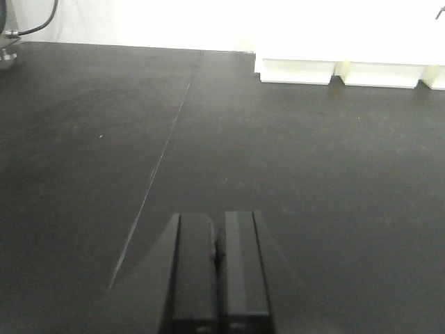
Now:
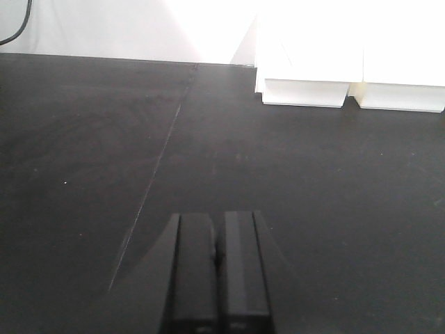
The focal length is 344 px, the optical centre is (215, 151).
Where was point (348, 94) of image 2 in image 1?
[334, 74]
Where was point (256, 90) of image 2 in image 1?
[255, 71]
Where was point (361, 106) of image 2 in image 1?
[346, 84]
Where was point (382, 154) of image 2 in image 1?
[359, 118]
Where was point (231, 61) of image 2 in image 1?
[234, 49]
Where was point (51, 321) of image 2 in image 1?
[103, 218]
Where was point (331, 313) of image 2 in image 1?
[307, 215]
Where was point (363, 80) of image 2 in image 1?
[346, 59]
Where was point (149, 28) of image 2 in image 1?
[161, 18]
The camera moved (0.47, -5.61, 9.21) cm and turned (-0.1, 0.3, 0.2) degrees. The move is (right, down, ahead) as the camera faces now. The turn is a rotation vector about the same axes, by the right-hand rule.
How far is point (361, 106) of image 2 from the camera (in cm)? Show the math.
Match in image 1: (346, 84)
Lens distortion: small
Without the rotation = (346, 84) rotated by (0.1, -0.3, -0.2) degrees = (344, 83)
Disparity in y = 83 − 106 = -23 px
Pixels from centre = 83 − 151 = -68 px
Depth = (focal length × move down − pixels from centre × move ahead) ÷ disparity = (344 × (-5.61) − (-68) × 9.21) ÷ (-23) = (-1929.84 − (-626.28)) ÷ (-23) = -1303.56 ÷ (-23) = 56.7 cm
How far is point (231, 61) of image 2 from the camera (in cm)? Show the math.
Match in image 1: (234, 49)
Lens distortion: small
Without the rotation = (234, 49) rotated by (0.1, -0.3, -0.2) degrees = (232, 48)
Disparity in y = 48 − 61 = -13 px
Pixels from centre = 48 − 151 = -103 px
Depth = (focal length × move down − pixels from centre × move ahead) ÷ disparity = (344 × (-5.61) − (-103) × 9.21) ÷ (-13) = (-1929.84 − (-948.63)) ÷ (-13) = -981.21 ÷ (-13) = 75.5 cm
